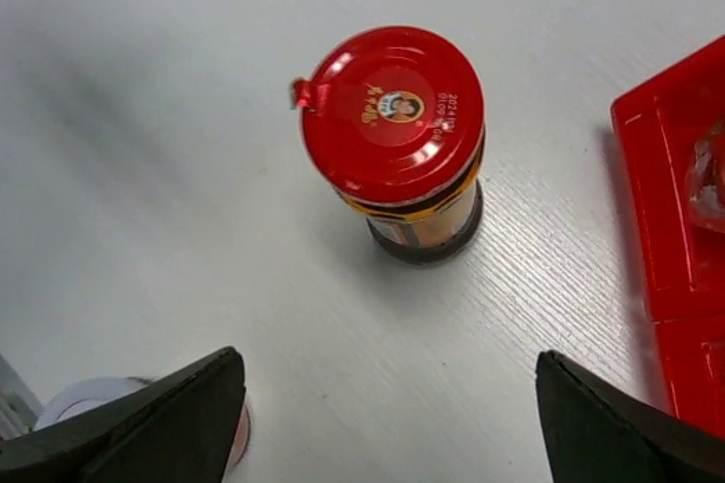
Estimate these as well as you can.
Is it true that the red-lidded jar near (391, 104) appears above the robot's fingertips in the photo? yep
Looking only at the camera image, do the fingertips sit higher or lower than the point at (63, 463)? higher
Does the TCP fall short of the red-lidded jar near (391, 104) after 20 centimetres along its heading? nope
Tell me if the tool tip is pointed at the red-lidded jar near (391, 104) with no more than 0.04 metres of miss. yep
